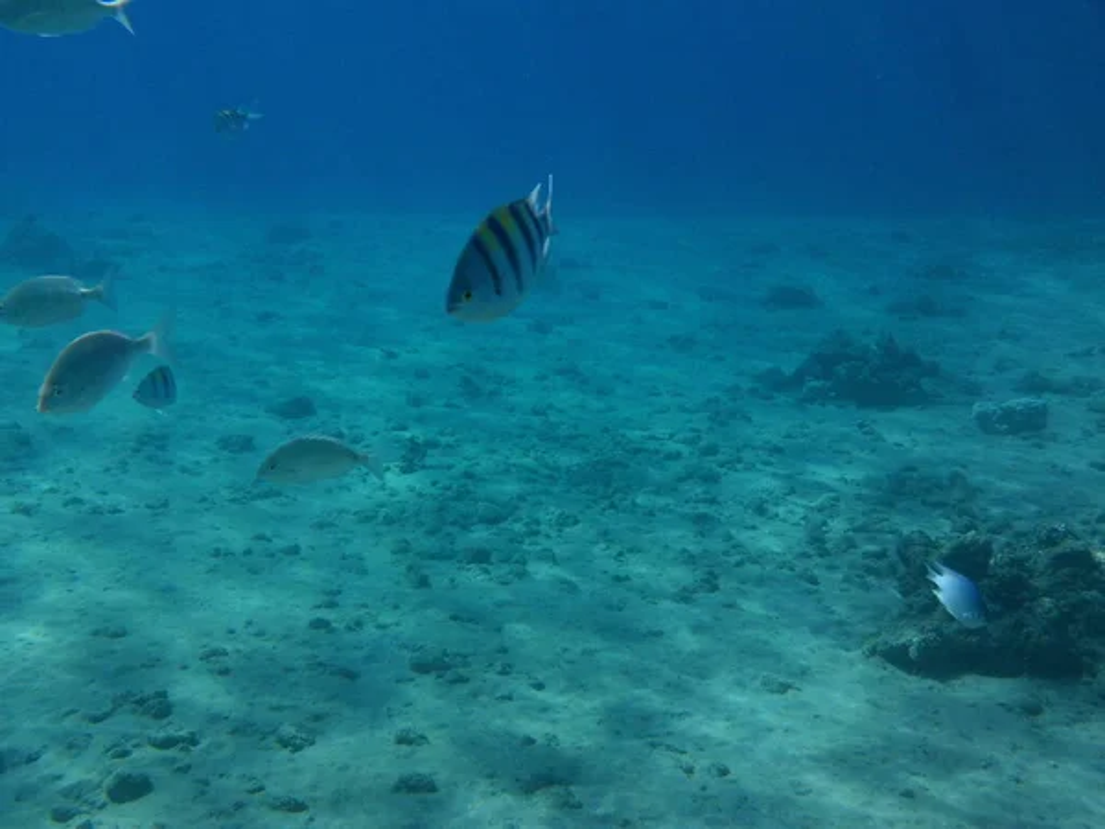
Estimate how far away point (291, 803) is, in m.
5.285
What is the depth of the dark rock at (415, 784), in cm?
549.6
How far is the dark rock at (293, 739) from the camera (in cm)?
602.0
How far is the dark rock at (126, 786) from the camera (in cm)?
534.4
